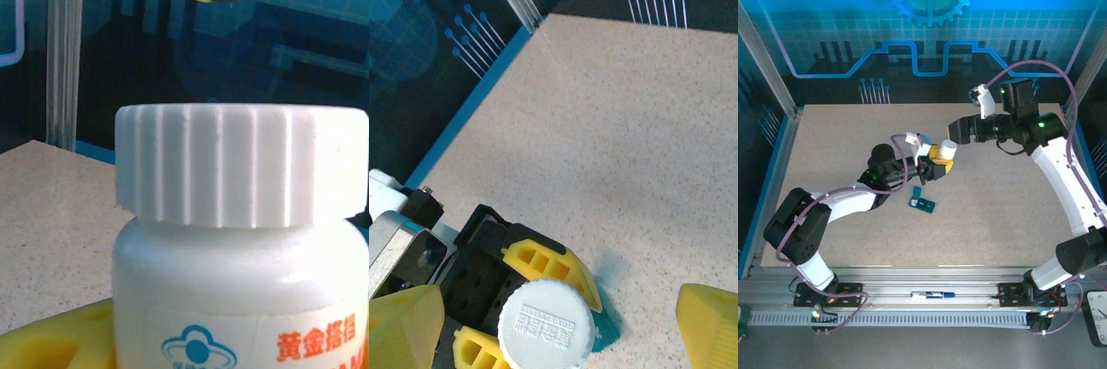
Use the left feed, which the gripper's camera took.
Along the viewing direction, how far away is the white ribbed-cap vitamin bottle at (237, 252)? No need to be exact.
It's roughly 2 in from the lens.
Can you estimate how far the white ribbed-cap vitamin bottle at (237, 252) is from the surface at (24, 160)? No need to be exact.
Close to 27 in.
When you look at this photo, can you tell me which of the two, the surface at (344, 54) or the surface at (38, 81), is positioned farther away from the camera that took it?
The surface at (38, 81) is further away.
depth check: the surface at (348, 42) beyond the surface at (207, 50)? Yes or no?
no
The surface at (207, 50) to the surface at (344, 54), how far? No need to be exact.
About 8 in.
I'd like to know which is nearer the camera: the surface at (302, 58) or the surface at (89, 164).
Looks like the surface at (302, 58).
